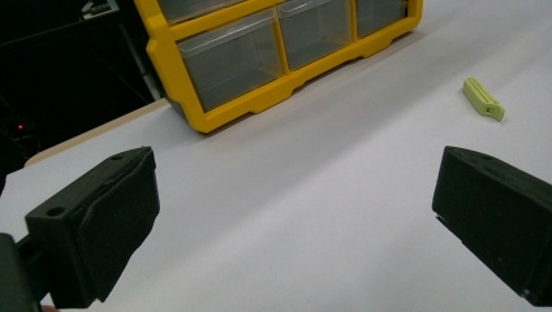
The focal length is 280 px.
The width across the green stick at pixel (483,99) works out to 2 cm.
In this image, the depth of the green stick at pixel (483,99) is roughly 25 cm.
